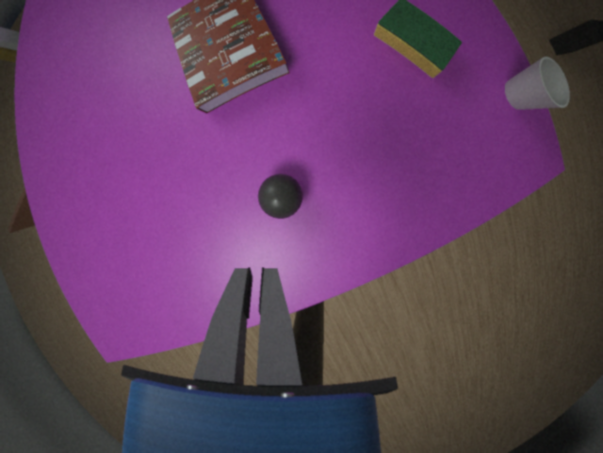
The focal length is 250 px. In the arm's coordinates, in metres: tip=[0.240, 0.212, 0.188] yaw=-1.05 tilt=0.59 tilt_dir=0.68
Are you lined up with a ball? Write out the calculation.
Ball: at (280, 196)
Going straight down, the gripper lands at: (297, 210)
Error right in the picture: about -0.014 m
Error up in the picture: about 0.024 m
Picture right, in the arm's axes = (cos(yaw), sin(yaw)) = (cos(-1.05), sin(-1.05)) = (0.498, -0.867)
Picture up, in the arm's axes = (-sin(yaw), cos(yaw)) = (0.867, 0.498)
Move = error right * picture right + error up * picture up = -0.014 * (0.498, -0.867) + 0.024 * (0.867, 0.498) = (0.014, 0.024) m
Goal = tip + move = (0.240, 0.212) + (0.014, 0.024) = (0.254, 0.236) m
Distance to move = sqrt(0.014^2 + 0.024^2) = 0.028 m
Lined up (within 0.02 m)? 0.028 >= 0.02, so no
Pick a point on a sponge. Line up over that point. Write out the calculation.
Sponge: at (417, 37)
Going straight down, the gripper lands at: (297, 210)
Error right in the picture: about 0.167 m
Error up in the picture: about 0.241 m
Picture right, in the arm's axes = (cos(yaw), sin(yaw)) = (cos(-1.05), sin(-1.05)) = (0.498, -0.867)
Picture up, in the arm's axes = (-sin(yaw), cos(yaw)) = (0.867, 0.498)
Move = error right * picture right + error up * picture up = 0.167 * (0.498, -0.867) + 0.241 * (0.867, 0.498) = (0.292, -0.025) m
Goal = tip + move = (0.240, 0.212) + (0.292, -0.025) = (0.532, 0.187) m
Distance to move = sqrt(0.292^2 + (-0.025)^2) = 0.293 m
Lined up already (within 0.02 m)? 0.293 >= 0.02, so no
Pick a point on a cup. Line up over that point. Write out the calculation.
Cup: at (533, 87)
Going straight down, the gripper lands at: (297, 210)
Error right in the picture: about 0.337 m
Error up in the picture: about 0.191 m
Picture right, in the arm's axes = (cos(yaw), sin(yaw)) = (cos(-1.05), sin(-1.05)) = (0.498, -0.867)
Picture up, in the arm's axes = (-sin(yaw), cos(yaw)) = (0.867, 0.498)
Move = error right * picture right + error up * picture up = 0.337 * (0.498, -0.867) + 0.191 * (0.867, 0.498) = (0.333, -0.197) m
Goal = tip + move = (0.240, 0.212) + (0.333, -0.197) = (0.573, 0.015) m
Distance to move = sqrt(0.333^2 + (-0.197)^2) = 0.387 m
Lined up already (within 0.02 m)? 0.387 >= 0.02, so no
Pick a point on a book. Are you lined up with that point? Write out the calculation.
Book: at (224, 50)
Going straight down, the gripper lands at: (297, 210)
Error right in the picture: about -0.091 m
Error up in the picture: about 0.227 m
Picture right, in the arm's axes = (cos(yaw), sin(yaw)) = (cos(-1.05), sin(-1.05)) = (0.498, -0.867)
Picture up, in the arm's axes = (-sin(yaw), cos(yaw)) = (0.867, 0.498)
Move = error right * picture right + error up * picture up = -0.091 * (0.498, -0.867) + 0.227 * (0.867, 0.498) = (0.151, 0.192) m
Goal = tip + move = (0.240, 0.212) + (0.151, 0.192) = (0.391, 0.404) m
Distance to move = sqrt(0.151^2 + 0.192^2) = 0.244 m
Lined up (within 0.02 m)? 0.244 >= 0.02, so no
